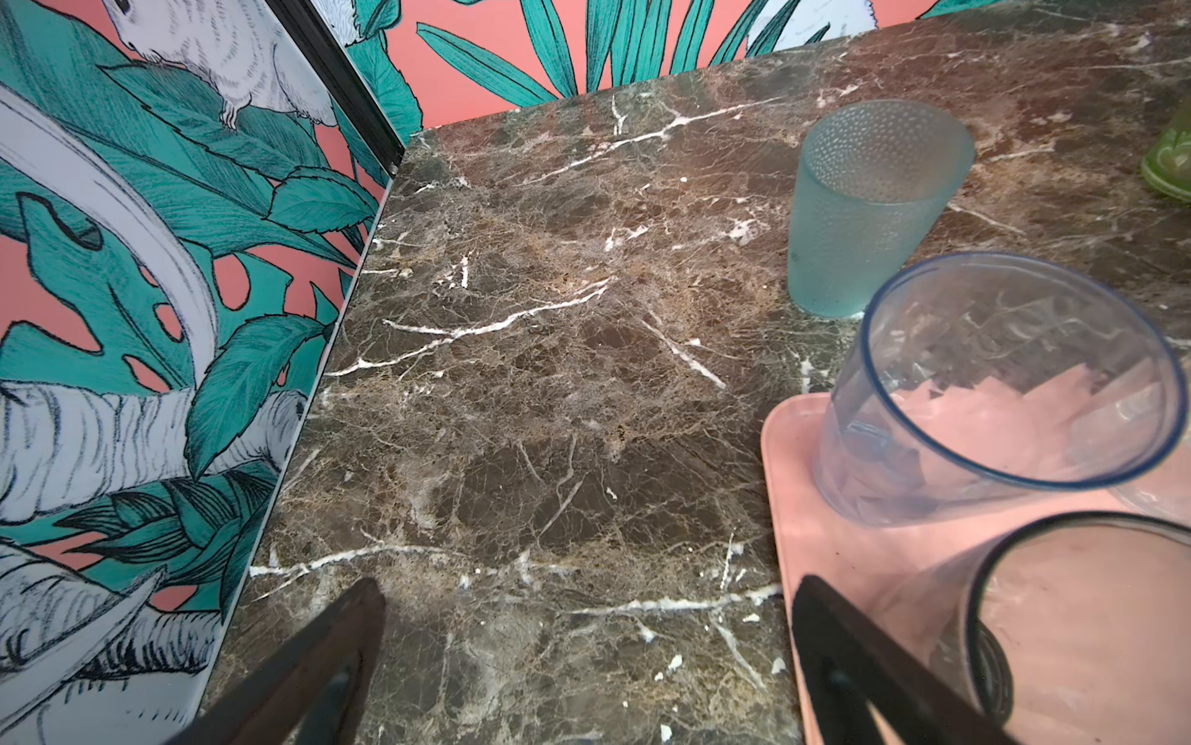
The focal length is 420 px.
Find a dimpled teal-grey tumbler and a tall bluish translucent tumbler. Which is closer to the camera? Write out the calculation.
Dimpled teal-grey tumbler: pixel (887, 159), depth ≈ 22.5 cm
Tall bluish translucent tumbler: pixel (1011, 386), depth ≈ 17.4 cm
Comparison: 17.4 < 22.5
Closer to the camera: tall bluish translucent tumbler
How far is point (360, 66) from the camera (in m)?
0.519
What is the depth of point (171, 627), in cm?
32.8
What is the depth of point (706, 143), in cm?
42.6
